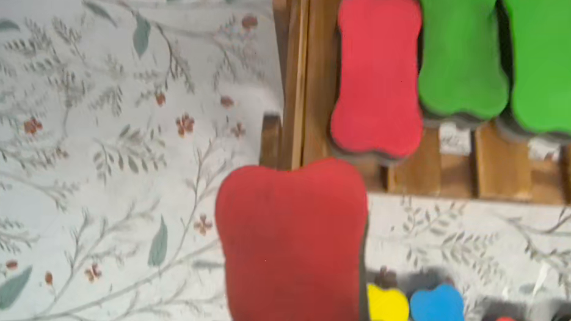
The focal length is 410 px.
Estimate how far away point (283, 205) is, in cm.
9.6
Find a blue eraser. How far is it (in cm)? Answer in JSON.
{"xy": [438, 309], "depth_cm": 28.5}
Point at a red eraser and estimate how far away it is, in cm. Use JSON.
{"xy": [377, 123], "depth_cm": 17.1}
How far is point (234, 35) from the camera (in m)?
0.371
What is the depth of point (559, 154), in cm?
19.5
